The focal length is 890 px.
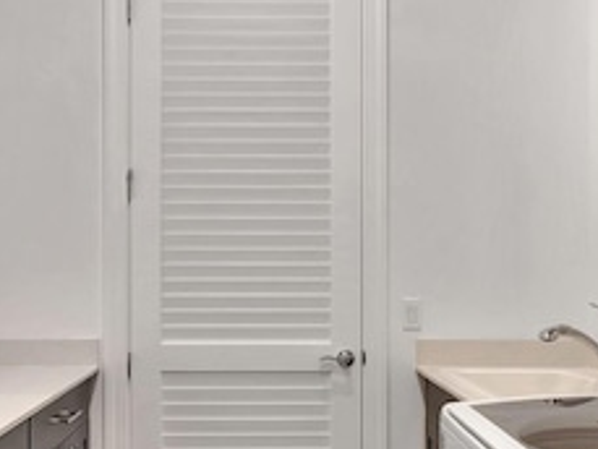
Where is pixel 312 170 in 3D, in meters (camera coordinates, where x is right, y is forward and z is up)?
(0.04, 3.11, 0.18)

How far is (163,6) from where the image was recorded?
10.2 ft

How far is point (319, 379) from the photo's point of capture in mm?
3104

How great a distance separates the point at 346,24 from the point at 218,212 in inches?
31.2

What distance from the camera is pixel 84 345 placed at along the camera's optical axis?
3057 millimetres

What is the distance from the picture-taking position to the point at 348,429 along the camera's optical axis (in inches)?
122

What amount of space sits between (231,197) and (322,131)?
39 cm

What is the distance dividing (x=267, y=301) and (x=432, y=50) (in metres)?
1.04

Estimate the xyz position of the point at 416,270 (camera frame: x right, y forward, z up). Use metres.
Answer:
(0.40, 3.11, -0.16)

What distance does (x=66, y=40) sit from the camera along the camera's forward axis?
3099 mm

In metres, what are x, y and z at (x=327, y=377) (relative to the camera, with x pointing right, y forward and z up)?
(0.10, 3.10, -0.53)

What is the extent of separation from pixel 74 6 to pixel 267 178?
0.90m

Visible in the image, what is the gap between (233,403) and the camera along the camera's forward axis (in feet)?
10.2

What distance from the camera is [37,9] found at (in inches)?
122

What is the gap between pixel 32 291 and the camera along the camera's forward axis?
3074 millimetres

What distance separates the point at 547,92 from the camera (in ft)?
10.3

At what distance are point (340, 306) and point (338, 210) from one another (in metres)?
0.34

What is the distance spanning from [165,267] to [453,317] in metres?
1.01
